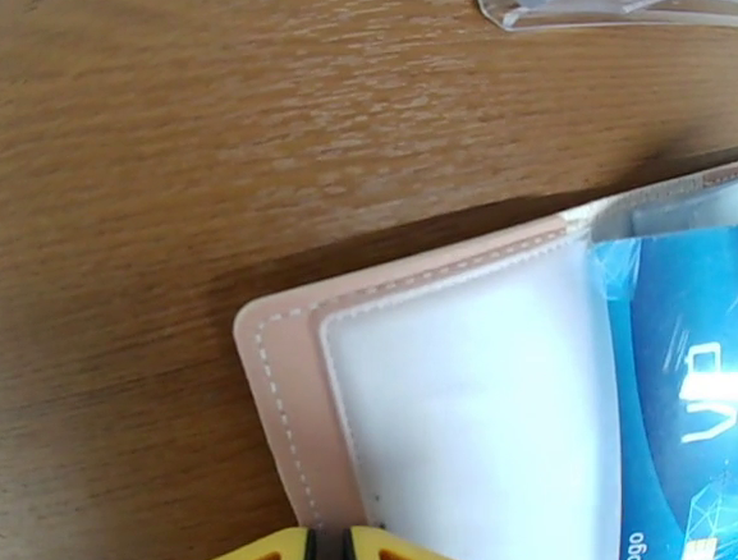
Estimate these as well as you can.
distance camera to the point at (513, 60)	0.089m.
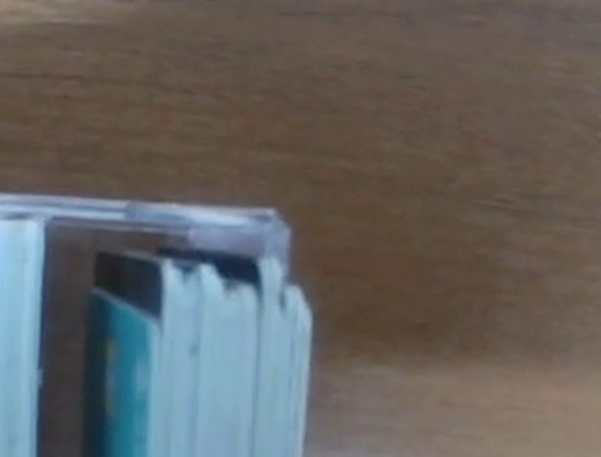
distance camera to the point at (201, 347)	0.085m.
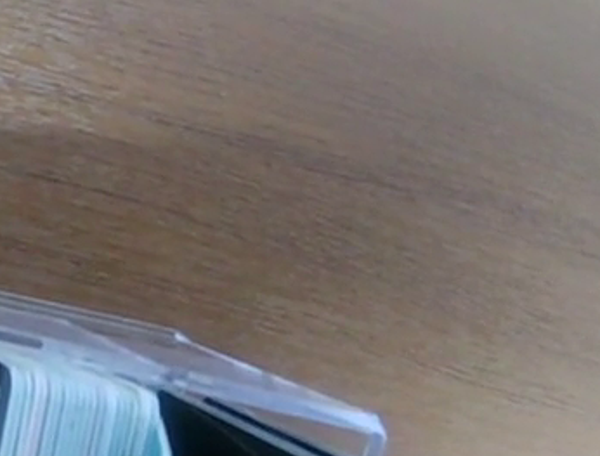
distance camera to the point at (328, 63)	0.170m.
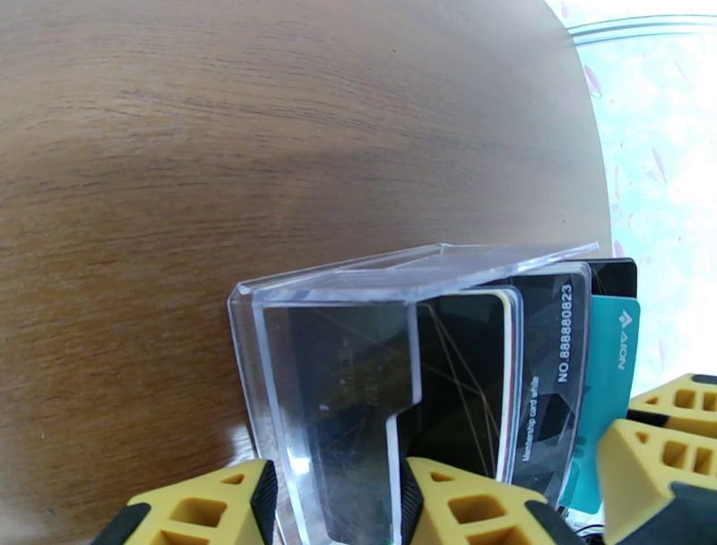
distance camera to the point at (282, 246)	0.104m.
